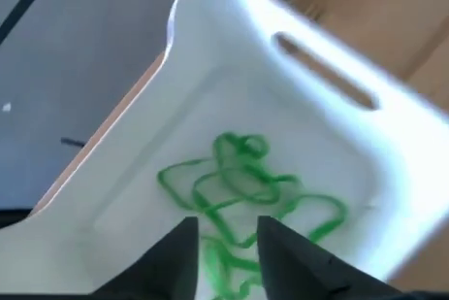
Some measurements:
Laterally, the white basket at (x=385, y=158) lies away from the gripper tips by 89mm right.
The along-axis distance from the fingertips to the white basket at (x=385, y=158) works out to 66mm.
